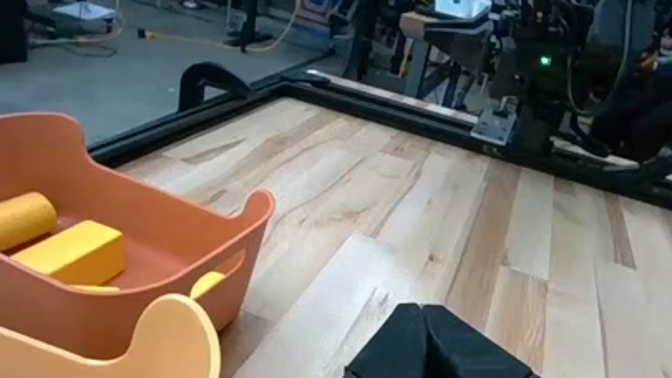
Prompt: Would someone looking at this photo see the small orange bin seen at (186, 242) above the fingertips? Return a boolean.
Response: true

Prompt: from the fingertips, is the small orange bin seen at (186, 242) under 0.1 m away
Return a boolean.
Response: false

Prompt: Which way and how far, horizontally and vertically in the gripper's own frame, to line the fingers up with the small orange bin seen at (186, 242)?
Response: 0.140 m to the left, 0.073 m down

